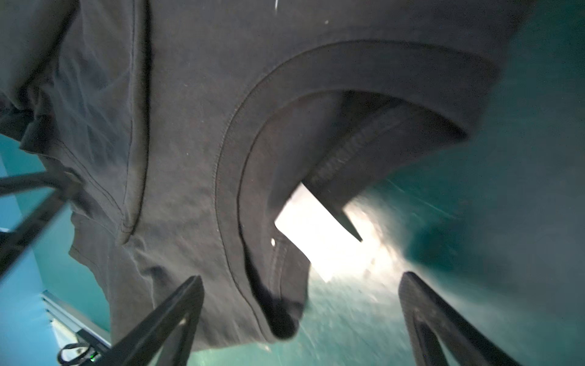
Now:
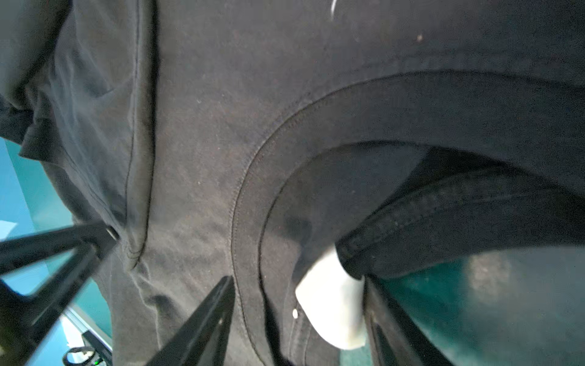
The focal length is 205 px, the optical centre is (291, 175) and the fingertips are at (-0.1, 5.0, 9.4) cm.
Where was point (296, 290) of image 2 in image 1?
[275, 220]
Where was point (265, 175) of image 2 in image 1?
[238, 137]
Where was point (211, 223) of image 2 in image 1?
[198, 187]
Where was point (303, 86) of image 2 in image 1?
[260, 63]
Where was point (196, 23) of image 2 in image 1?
[181, 23]
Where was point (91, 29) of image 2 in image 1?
[95, 30]
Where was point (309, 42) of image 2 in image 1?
[262, 31]
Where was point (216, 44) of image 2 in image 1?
[197, 38]
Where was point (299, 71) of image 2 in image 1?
[257, 52]
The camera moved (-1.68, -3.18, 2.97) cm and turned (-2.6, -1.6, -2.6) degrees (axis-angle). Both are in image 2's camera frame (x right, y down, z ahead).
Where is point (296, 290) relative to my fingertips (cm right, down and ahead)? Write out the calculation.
In image 1: (275, 220)
Lens distortion: small
Without the rotation = (275, 220) rotated by (2.6, 1.6, 2.6) degrees = (279, 210)
Disparity in y = 210 − 290 = -80 px
Pixels from centre = 210 − 175 = 35 px
Depth = (focal length × move down − pixels from centre × move ahead) ÷ disparity = (205 × (-3.18) − 35 × 2.97) ÷ (-80) = (-651.9 − 103.95) ÷ (-80) = -755.85 ÷ (-80) = 9.4 cm
Right of the camera ≈ 0.2 cm
Down from the camera ≈ 4.9 cm
From the fingertips = (right, down, depth) − fingertips = (0.2, 4.9, 9.4) − (-0.1, 5.0, 9.4) = (0.3, -0.1, 0.0) cm
Between the fingers? yes
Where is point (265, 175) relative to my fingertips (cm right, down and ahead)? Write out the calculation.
In image 1: (238, 137)
Lens distortion: small
Without the rotation = (238, 137) rotated by (2.6, 1.6, 2.6) degrees = (246, 125)
Disparity in y = 125 − 175 = -50 px
Pixels from centre = 125 − 175 = -50 px
Depth = (focal length × move down − pixels from centre × move ahead) ÷ disparity = (205 × (-3.18) − (-50) × 2.97) ÷ (-50) = (-651.9 − (-148.5)) ÷ (-50) = -503.4 ÷ (-50) = 10.1 cm
Right of the camera = (x − centre x) × depth ÷ focal length = (265 − 291) × 10.1 ÷ 205 = -1.3 cm
Down from the camera = (y − centre y) × depth ÷ focal length = (175 − 175) × 10.1 ÷ 205 = 0.0 cm
From the fingertips = (right, down, depth) − fingertips = (-1.3, 0.0, 10.1) − (-0.1, 5.0, 9.4) = (-1.2, -5.0, 0.7) cm
Between the fingers? no
